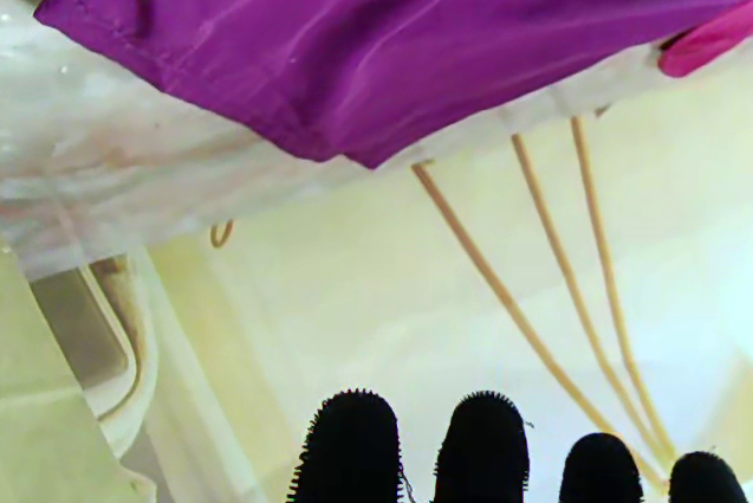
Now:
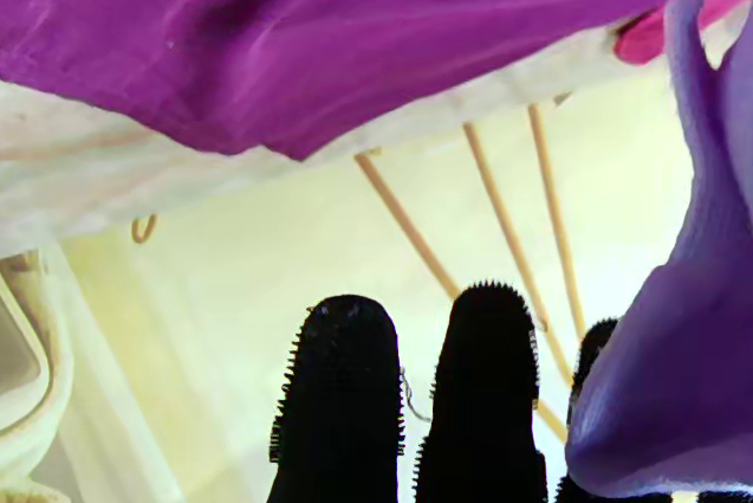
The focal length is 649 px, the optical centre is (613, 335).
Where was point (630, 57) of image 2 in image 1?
[672, 70]
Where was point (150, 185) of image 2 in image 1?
[242, 190]
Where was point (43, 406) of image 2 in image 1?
[131, 397]
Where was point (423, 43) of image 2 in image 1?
[498, 57]
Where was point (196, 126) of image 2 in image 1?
[301, 133]
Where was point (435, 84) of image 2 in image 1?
[502, 95]
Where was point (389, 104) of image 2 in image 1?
[457, 115]
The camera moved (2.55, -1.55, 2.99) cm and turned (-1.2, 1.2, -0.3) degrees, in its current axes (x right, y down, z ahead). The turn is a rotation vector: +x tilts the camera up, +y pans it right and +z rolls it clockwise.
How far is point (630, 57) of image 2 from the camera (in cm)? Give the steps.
Match in image 1: (672, 70)
Lens distortion: small
Without the rotation = (672, 70) rotated by (1.2, -1.2, 0.3) degrees = (660, 55)
Shift in x = 660 - 630 = 30 px
Pixels from centre = 660 - 613 = 47 px
Depth = (focal length × move right - pixels from centre × move ahead) / shift = (649 × 2.55 - 47 × 2.99) / 30 = (1654.95 - 140.53) / 30 = 1514.42 / 30 = 50.5 cm
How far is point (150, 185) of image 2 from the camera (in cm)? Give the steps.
Match in image 1: (242, 190)
Lens distortion: small
Without the rotation = (242, 190) rotated by (1.2, -1.2, 0.3) degrees = (223, 172)
Shift in x = 223 - 150 = 73 px
Pixels from centre = 223 - 613 = -390 px
Depth = (focal length × move right - pixels from centre × move ahead) / shift = (649 × 2.55 - (-390) × 2.99) / 73 = (1654.95 - (-1166.1)) / 73 = 2821.05 / 73 = 38.6 cm
